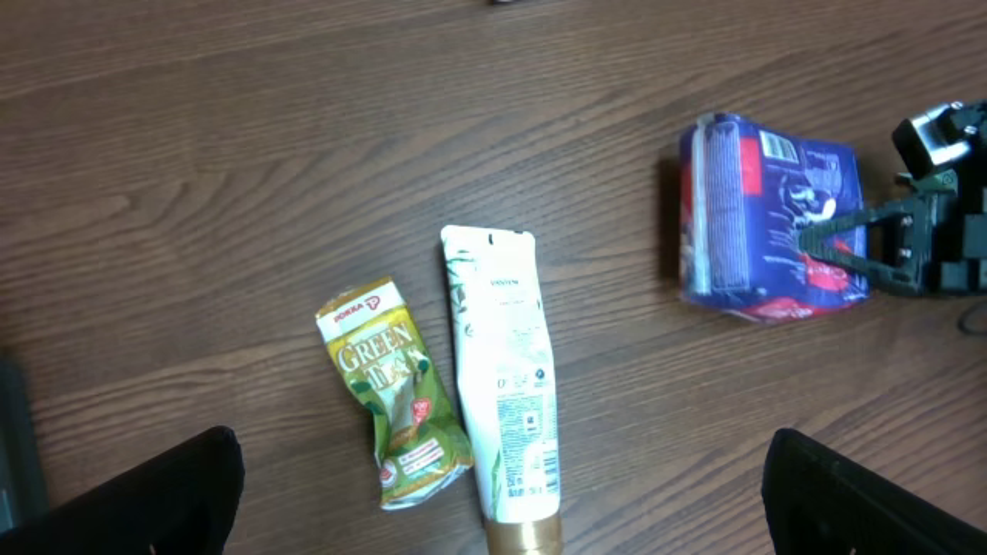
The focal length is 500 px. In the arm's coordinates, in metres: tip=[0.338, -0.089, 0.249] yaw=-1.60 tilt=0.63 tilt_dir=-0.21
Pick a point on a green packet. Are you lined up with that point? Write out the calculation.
Green packet: at (423, 454)
Going straight down, the gripper lands at: (447, 391)
Offset right in the picture ≈ -0.013 m
Offset up in the picture ≈ -0.033 m
Picture right, in the arm's axes = (cos(yaw), sin(yaw)) = (cos(-1.60), sin(-1.60)) = (-0.029, -1.000)
Picture up, in the arm's axes = (-sin(yaw), cos(yaw)) = (1.000, -0.029)
Move = offset right * picture right + offset up * picture up = -0.013 * (-0.029, -1.000) + (-0.033) * (1.000, -0.029) = (-0.033, 0.014) m
New position = tip + move = (0.338, -0.089) + (-0.033, 0.014) = (0.305, -0.075) m
Distance to move = sqrt((-0.033)^2 + 0.014^2) = 0.036 m
Lined up (within 0.02 m)? 0.036 >= 0.02, so no
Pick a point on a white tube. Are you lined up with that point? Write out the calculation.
White tube: at (505, 364)
Going straight down, the gripper lands at: (447, 391)
Offset right in the picture ≈ 0.036 m
Offset up in the picture ≈ 0.016 m
Picture right, in the arm's axes = (cos(yaw), sin(yaw)) = (cos(-1.60), sin(-1.60)) = (-0.029, -1.000)
Picture up, in the arm's axes = (-sin(yaw), cos(yaw)) = (1.000, -0.029)
Move = offset right * picture right + offset up * picture up = 0.036 * (-0.029, -1.000) + 0.016 * (1.000, -0.029) = (0.015, -0.036) m
New position = tip + move = (0.338, -0.089) + (0.015, -0.036) = (0.353, -0.125) m
Distance to move = sqrt(0.015^2 + (-0.036)^2) = 0.039 m
Lined up (within 0.02 m)? 0.039 >= 0.02, so no
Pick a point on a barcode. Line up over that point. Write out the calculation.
Barcode: at (776, 145)
Going straight down, the gripper lands at: (447, 391)
Offset right in the picture ≈ 0.211 m
Offset up in the picture ≈ 0.161 m
Picture right, in the arm's axes = (cos(yaw), sin(yaw)) = (cos(-1.60), sin(-1.60)) = (-0.029, -1.000)
Picture up, in the arm's axes = (-sin(yaw), cos(yaw)) = (1.000, -0.029)
Move = offset right * picture right + offset up * picture up = 0.211 * (-0.029, -1.000) + 0.161 * (1.000, -0.029) = (0.155, -0.216) m
New position = tip + move = (0.338, -0.089) + (0.155, -0.216) = (0.493, -0.305) m
Distance to move = sqrt(0.155^2 + (-0.216)^2) = 0.266 m
Lined up before moving (within 0.02 m)? 0.266 >= 0.02, so no
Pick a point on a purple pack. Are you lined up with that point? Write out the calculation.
Purple pack: at (768, 182)
Going straight down, the gripper lands at: (447, 391)
Offset right in the picture ≈ 0.202 m
Offset up in the picture ≈ 0.134 m
Picture right, in the arm's axes = (cos(yaw), sin(yaw)) = (cos(-1.60), sin(-1.60)) = (-0.029, -1.000)
Picture up, in the arm's axes = (-sin(yaw), cos(yaw)) = (1.000, -0.029)
Move = offset right * picture right + offset up * picture up = 0.202 * (-0.029, -1.000) + 0.134 * (1.000, -0.029) = (0.128, -0.206) m
New position = tip + move = (0.338, -0.089) + (0.128, -0.206) = (0.466, -0.295) m
Distance to move = sqrt(0.128^2 + (-0.206)^2) = 0.243 m
Lined up (within 0.02 m)? 0.243 >= 0.02, so no
